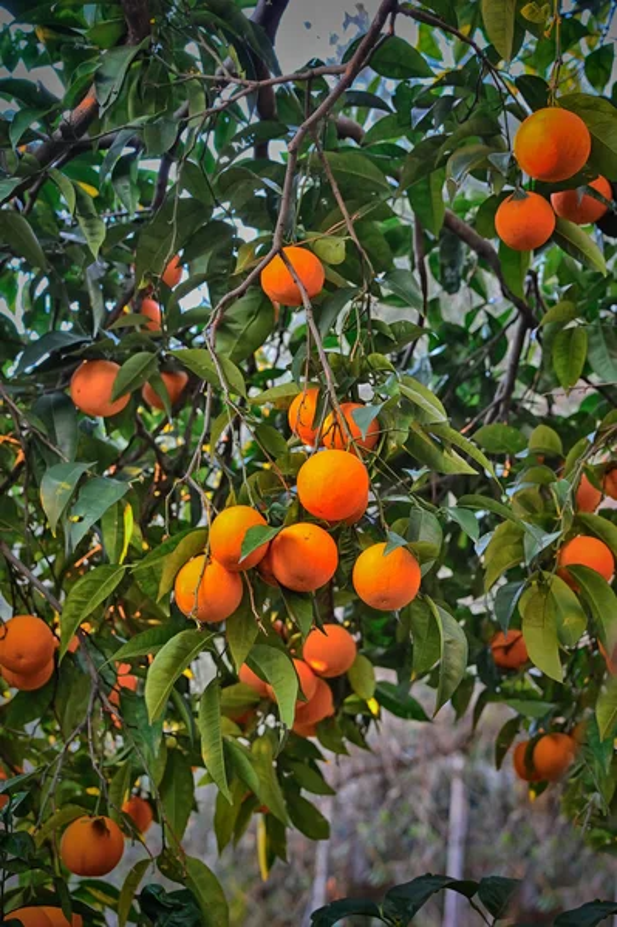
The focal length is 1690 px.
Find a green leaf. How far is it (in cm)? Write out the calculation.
Position in the image: (212, 736)
Opposite edges: (207, 685), (228, 801)
Size in the image = √((228 − 207)² + (801 − 685)²) = 118 px
Physical size ≈ 10.8 cm
Distance from the camera = focal length × physical size ÷ size in the image = 1690 × 10.8 ÷ 118 = 154.7 cm
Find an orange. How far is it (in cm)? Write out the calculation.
Position in the image: (552, 144)
Opposite edges: (517, 159), (586, 129)
Size in the image = √((586 − 517)² + (159 − 129)²) = 75 px
Physical size ≈ 7.4 cm
Distance from the camera = focal length × physical size ÷ size in the image = 1690 × 7.4 ÷ 75 = 166.7 cm
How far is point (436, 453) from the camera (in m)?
1.616
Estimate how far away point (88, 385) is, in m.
1.996
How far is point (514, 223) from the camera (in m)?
1.753
